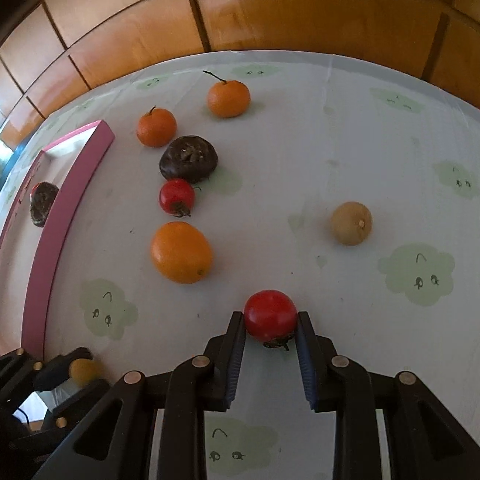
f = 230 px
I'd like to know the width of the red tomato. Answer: 2.7 centimeters.
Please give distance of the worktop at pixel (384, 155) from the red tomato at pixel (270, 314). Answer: 16.1 centimeters.
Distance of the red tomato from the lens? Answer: 10.5 centimeters.
